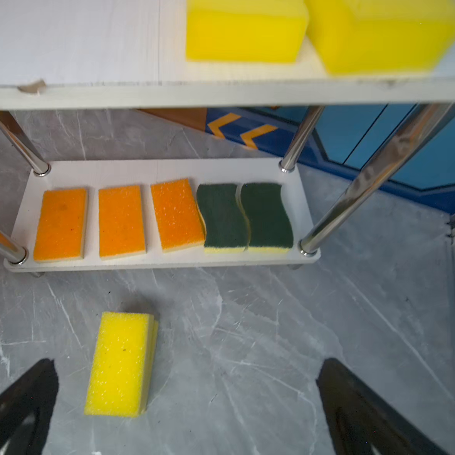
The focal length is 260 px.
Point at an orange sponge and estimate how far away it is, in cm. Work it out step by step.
Position in the image: (175, 206)
Opposite edges: (171, 181), (184, 247)
Apparent size = √((184 − 171)² + (247 − 181)²) = 67 px
Real size ≈ 11.4 cm
Distance = focal length × real size ÷ apparent size = 260 × 11.4 ÷ 67 = 44.2 cm
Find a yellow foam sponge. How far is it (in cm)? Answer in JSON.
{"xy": [126, 336], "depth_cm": 36.2}
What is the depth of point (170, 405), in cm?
38.2
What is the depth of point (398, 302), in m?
0.452
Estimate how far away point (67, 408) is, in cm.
37.9
